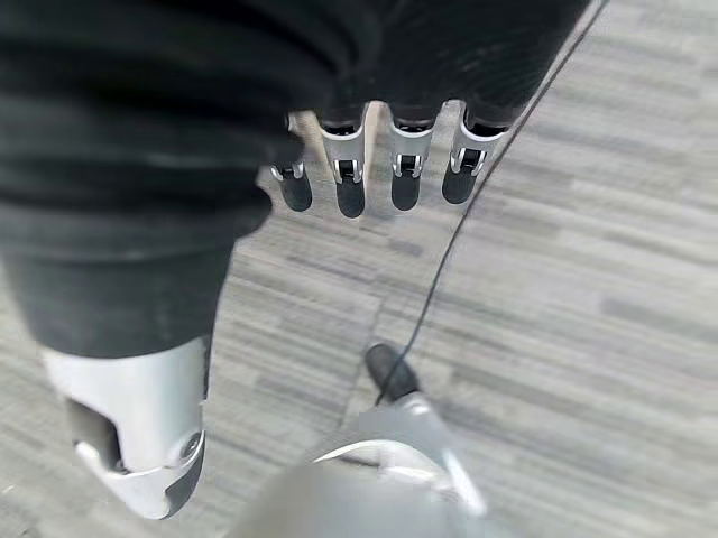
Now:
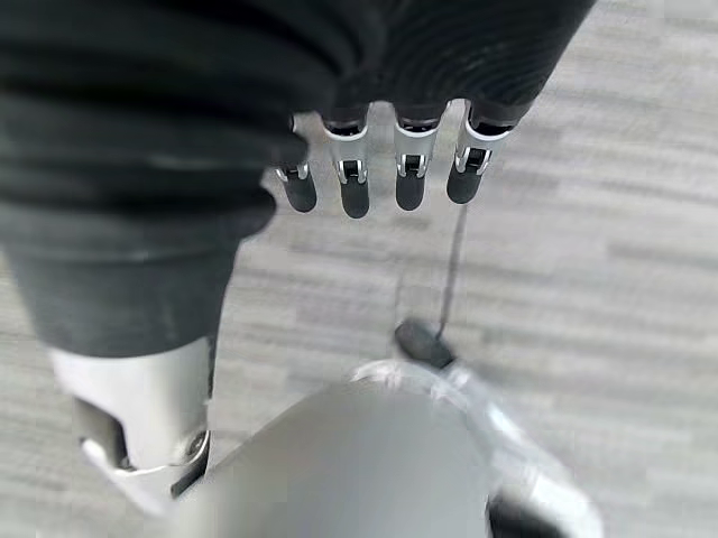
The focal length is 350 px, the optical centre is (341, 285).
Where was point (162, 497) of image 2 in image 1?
on the gripper
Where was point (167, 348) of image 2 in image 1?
on the gripper
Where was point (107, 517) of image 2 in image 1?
[81, 476]
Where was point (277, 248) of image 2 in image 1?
[271, 255]
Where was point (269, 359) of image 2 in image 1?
[246, 358]
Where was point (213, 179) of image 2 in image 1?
on the gripper
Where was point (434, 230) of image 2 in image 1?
[425, 258]
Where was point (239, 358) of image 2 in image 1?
[218, 355]
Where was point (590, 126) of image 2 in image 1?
[603, 175]
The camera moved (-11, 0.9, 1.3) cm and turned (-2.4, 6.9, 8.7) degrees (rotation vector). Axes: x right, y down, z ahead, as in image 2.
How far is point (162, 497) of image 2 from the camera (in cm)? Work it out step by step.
Same point in image 1: it moves with the camera, so can't triangulate
Depth ≈ 8.8 cm
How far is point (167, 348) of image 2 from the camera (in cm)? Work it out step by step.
Same point in image 1: it moves with the camera, so can't triangulate
Depth ≈ 6.7 cm
